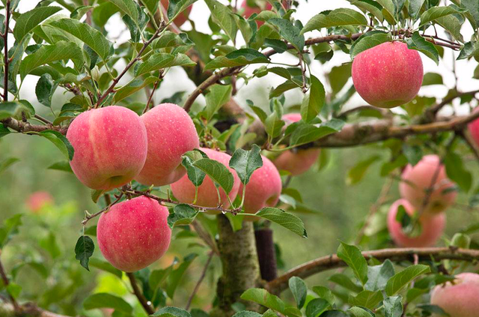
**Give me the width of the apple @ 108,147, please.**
roughly 3.3 in

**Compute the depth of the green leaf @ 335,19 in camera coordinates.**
roughly 34.5 in

